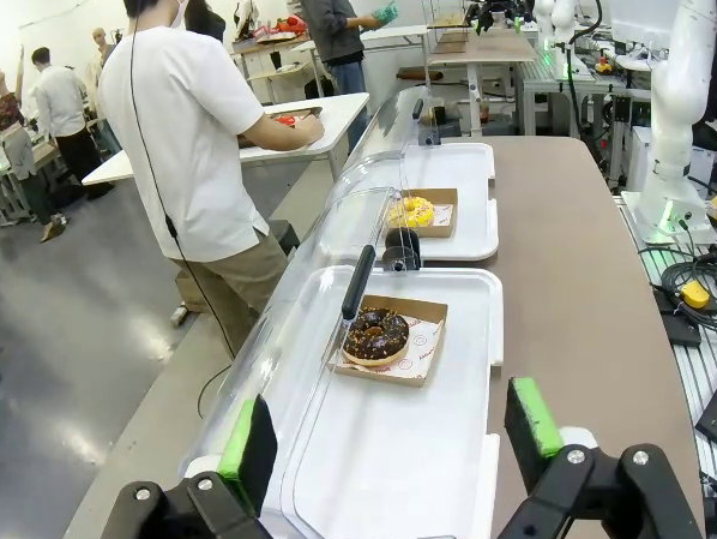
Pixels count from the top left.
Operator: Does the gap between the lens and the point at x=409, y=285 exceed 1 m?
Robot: No.
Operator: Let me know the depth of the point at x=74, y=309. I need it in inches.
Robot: 90.2 in.
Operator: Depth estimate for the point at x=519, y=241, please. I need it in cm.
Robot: 71.2 cm.
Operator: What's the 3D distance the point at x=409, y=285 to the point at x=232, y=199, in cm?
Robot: 53.1 cm.
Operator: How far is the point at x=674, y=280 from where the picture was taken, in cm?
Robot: 74.5 cm.
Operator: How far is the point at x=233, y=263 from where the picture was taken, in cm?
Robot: 105.1 cm.
